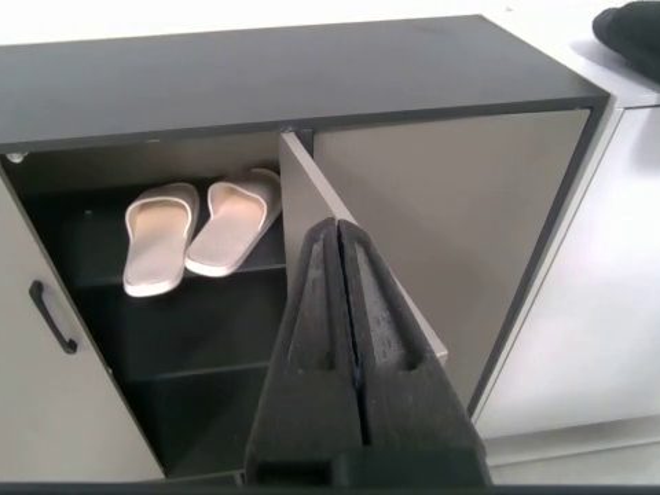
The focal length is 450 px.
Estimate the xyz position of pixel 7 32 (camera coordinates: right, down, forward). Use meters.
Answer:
(-0.349, -0.233, 0.465)

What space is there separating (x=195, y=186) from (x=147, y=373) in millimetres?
274

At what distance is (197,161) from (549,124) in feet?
1.390

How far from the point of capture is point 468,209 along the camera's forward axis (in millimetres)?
402

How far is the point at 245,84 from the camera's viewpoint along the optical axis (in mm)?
359

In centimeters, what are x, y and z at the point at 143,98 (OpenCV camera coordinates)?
(-14.3, -11.4, 33.7)

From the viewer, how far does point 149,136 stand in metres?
0.302

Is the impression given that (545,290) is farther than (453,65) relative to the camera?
Yes

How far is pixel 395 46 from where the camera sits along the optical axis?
1.462ft

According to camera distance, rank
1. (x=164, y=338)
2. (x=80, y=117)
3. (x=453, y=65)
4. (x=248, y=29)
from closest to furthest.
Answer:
1. (x=80, y=117)
2. (x=453, y=65)
3. (x=248, y=29)
4. (x=164, y=338)

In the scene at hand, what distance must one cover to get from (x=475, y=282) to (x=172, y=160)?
0.407 meters

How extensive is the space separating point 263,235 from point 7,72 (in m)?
0.283

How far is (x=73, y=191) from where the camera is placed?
0.567 m

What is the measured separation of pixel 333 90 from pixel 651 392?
74.6 centimetres

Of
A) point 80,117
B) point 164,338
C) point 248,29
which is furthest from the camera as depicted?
point 164,338

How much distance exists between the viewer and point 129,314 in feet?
2.281

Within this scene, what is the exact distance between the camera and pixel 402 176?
366 millimetres

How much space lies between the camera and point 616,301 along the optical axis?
0.547 metres

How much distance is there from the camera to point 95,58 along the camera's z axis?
41.0 centimetres

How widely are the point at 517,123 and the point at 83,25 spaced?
45.3 cm

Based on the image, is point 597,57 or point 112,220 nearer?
point 597,57

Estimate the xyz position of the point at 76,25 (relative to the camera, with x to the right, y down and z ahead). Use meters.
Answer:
(-0.276, -0.242, 0.473)

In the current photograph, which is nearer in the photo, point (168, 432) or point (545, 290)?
point (545, 290)
